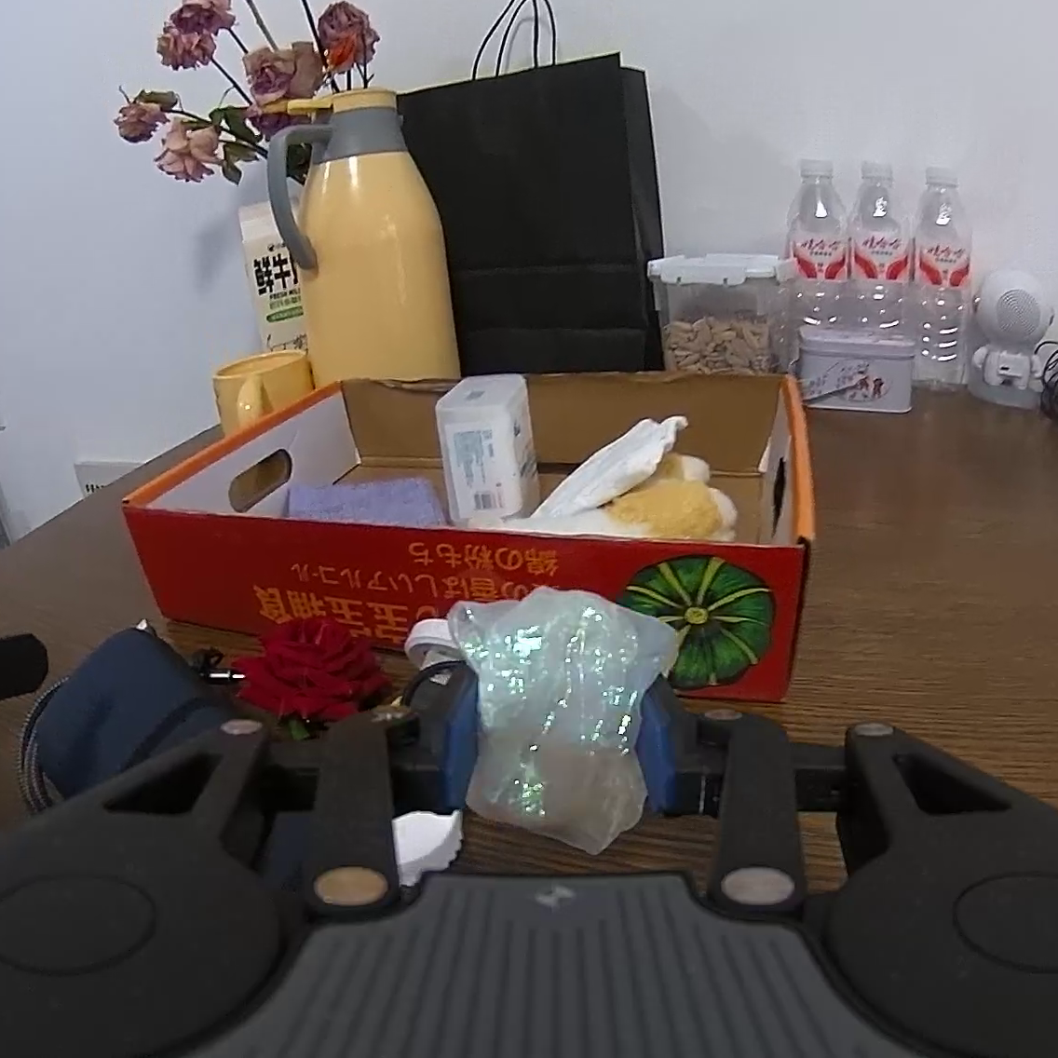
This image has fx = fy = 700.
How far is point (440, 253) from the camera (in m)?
0.59
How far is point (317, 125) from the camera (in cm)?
50.8
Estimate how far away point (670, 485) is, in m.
0.30
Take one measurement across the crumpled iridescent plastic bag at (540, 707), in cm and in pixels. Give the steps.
Physical size ≈ 5.1 cm
Edge pixels: (516, 826), (565, 590)
Apparent size = √((565 − 516)² + (826 − 590)²) = 241 px
